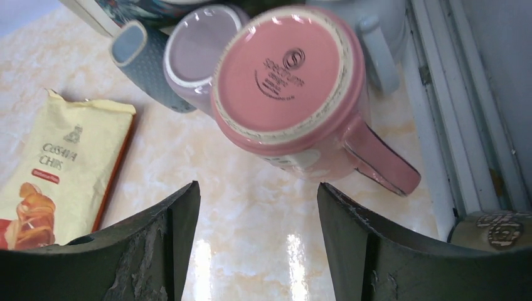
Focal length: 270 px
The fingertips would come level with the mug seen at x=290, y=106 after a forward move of 0.022 m.
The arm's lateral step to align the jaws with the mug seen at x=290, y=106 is 0.016 m right.
